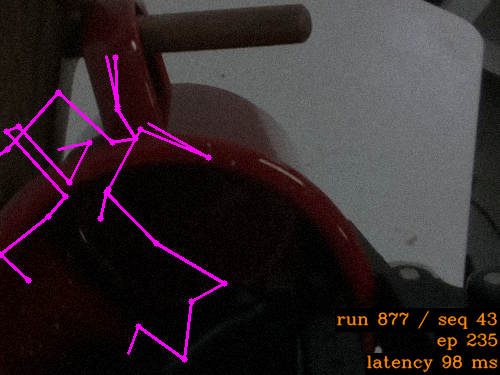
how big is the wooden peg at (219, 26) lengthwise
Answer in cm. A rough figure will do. around 4 centimeters
